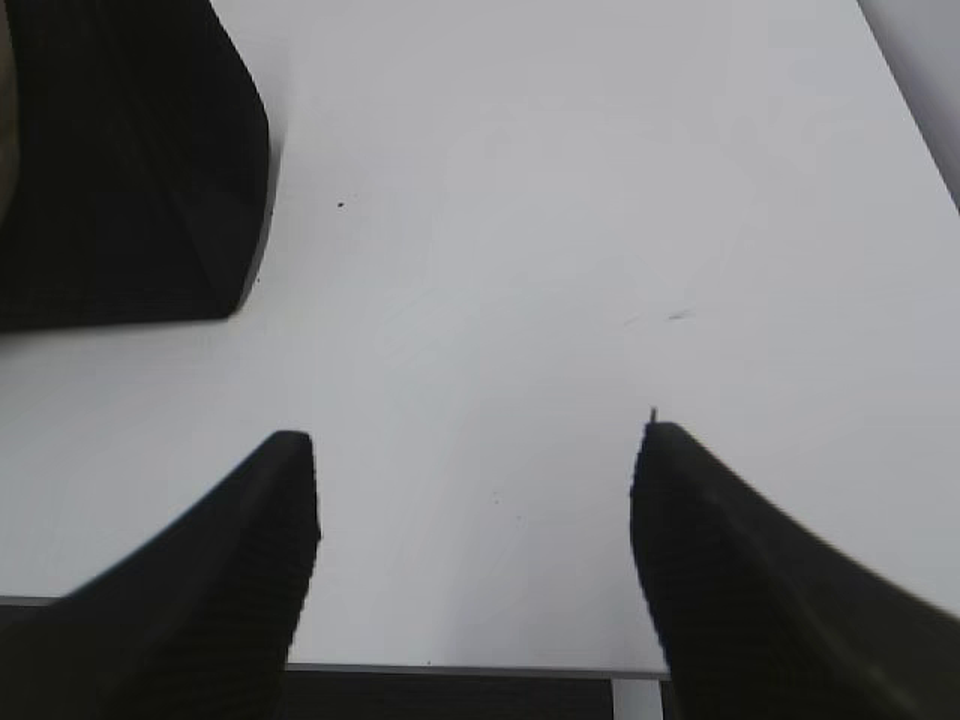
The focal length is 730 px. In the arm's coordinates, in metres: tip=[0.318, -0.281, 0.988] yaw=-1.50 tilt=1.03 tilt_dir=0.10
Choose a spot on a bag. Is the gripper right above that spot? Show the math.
Bag: at (119, 165)
Going straight down, the gripper lands at: (491, 700)
Offset right in the picture ≈ -0.161 m
Offset up in the picture ≈ 0.206 m
Picture right, in the arm's axes = (cos(yaw), sin(yaw)) = (cos(-1.50), sin(-1.50)) = (0.071, -0.997)
Picture up, in the arm's axes = (-sin(yaw), cos(yaw)) = (0.997, 0.071)
Move = offset right × picture right + offset up × picture up = -0.161 × (0.071, -0.997) + 0.206 × (0.997, 0.071) = (0.194, 0.175) m
Goal = tip + move = (0.318, -0.281) + (0.194, 0.175) = (0.512, -0.106) m
Distance to move = √(0.194² + 0.175²) = 0.261 m
Lined up (within 0.02 m)? 0.261 ≥ 0.02, so no
